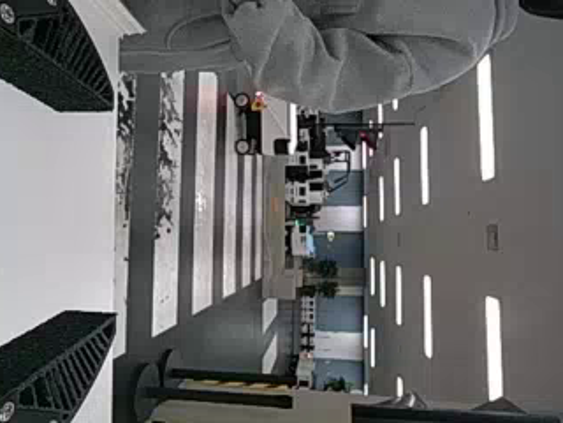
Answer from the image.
Prompt: the depth at the surface at <215, 185>? (in cm)
Response: 374 cm

Prompt: Determine the distance from the surface at <549, 207> to the surface at <278, 152>. (in cm)
Response: 265 cm

Prompt: How far back from the lens is the surface at <204, 238>? (in cm)
Response: 340 cm

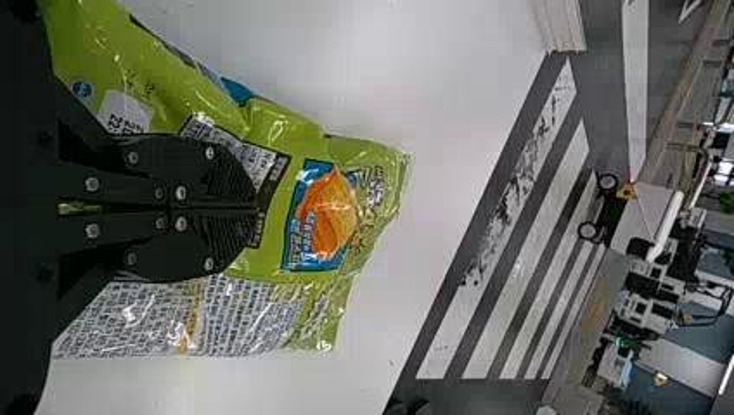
Prompt: the depth at the surface at <637, 94>? (in cm)
Response: 412 cm

Prompt: Determine the distance from the surface at <463, 76> to the surface at <656, 315>. (in cm)
Response: 964 cm

Prompt: How far back from the lens is the surface at <580, 300>? (in cm)
Response: 526 cm

